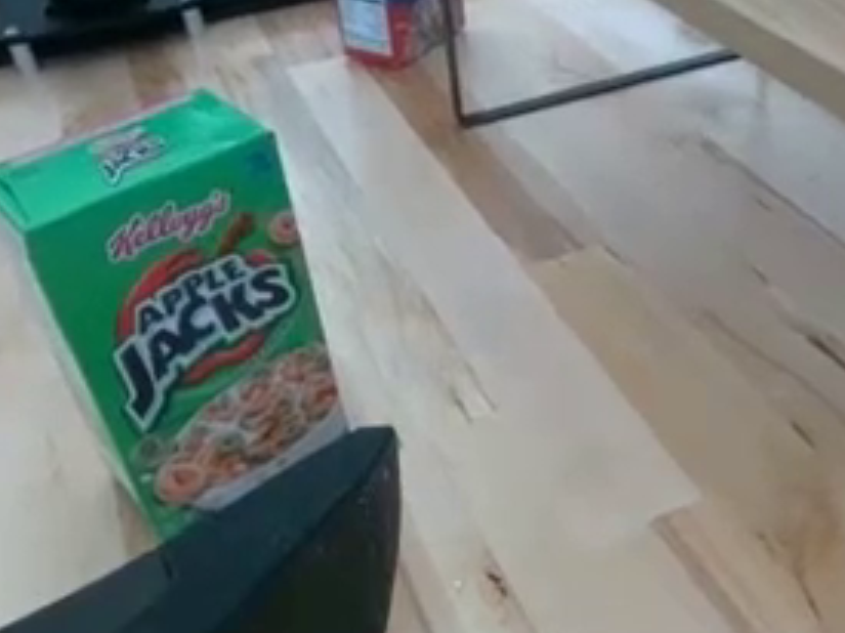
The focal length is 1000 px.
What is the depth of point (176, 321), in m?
0.29
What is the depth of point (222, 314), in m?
0.30
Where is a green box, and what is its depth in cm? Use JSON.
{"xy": [173, 299], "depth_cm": 28.3}
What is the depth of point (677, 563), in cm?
30.6
